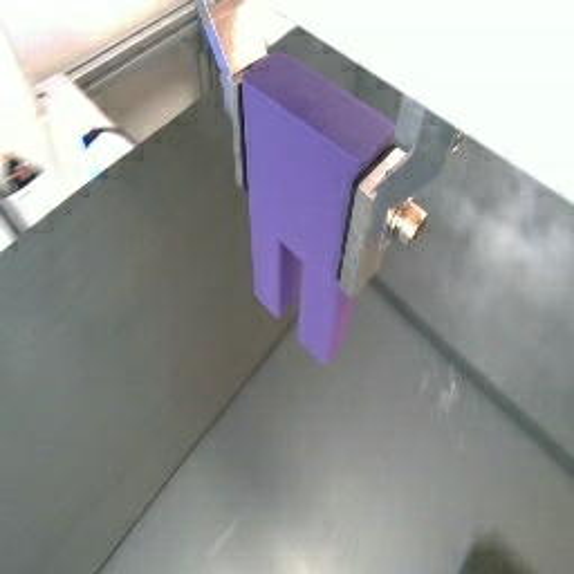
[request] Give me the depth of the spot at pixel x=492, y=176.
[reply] 38.7 cm
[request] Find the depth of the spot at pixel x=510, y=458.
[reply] 37.3 cm
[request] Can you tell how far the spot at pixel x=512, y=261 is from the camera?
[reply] 38.1 cm
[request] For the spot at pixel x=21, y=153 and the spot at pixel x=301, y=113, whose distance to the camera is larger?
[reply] the spot at pixel x=21, y=153
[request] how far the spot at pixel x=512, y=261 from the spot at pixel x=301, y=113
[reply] 35.9 cm
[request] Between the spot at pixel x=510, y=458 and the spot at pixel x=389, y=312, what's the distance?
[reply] 17.3 cm
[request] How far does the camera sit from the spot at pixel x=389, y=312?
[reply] 44.0 cm
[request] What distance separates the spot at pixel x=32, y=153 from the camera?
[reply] 34.7 cm
